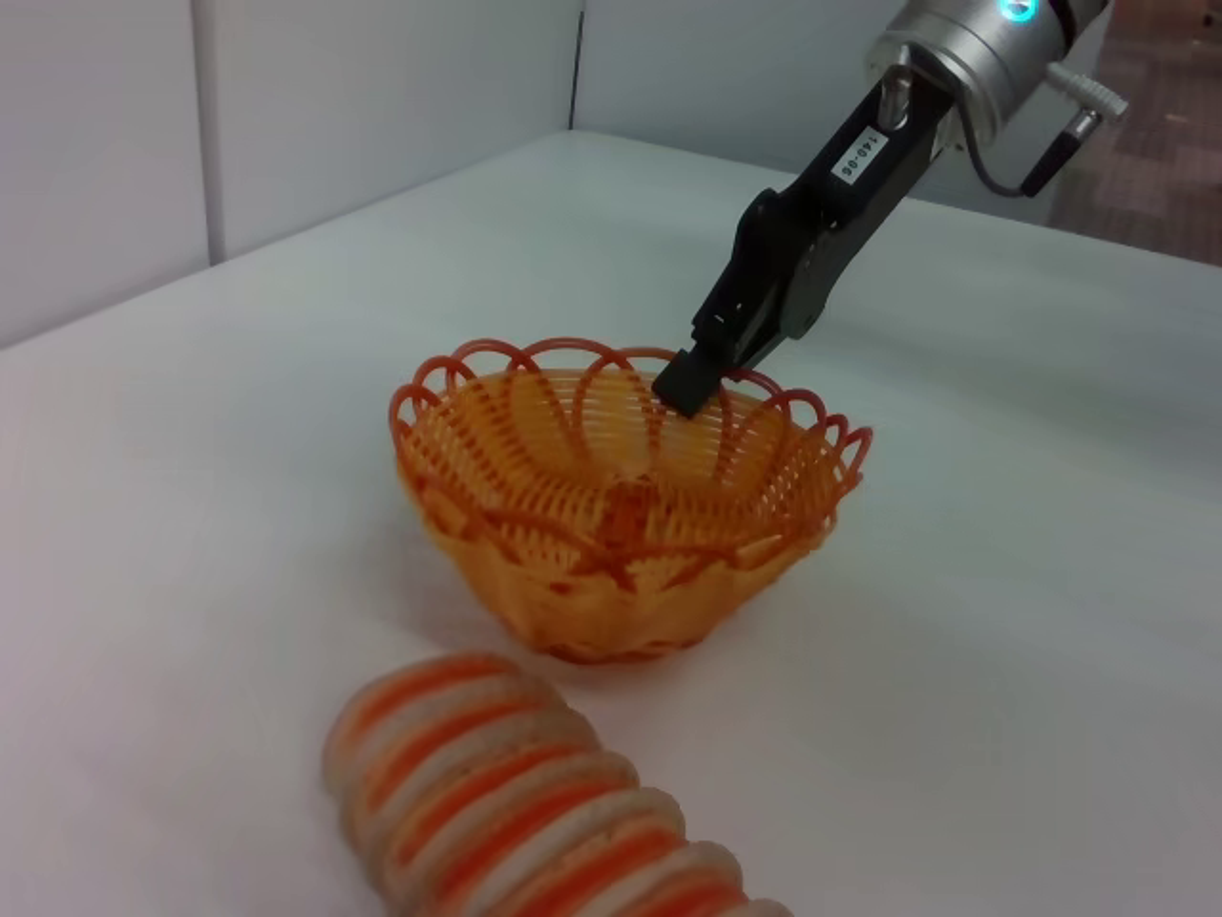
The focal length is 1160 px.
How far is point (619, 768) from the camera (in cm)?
26.4
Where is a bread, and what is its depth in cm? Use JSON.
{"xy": [512, 799], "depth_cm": 24.7}
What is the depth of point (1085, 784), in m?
0.314
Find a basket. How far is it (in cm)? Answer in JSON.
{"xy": [613, 591], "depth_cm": 29.5}
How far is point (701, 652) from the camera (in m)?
0.346
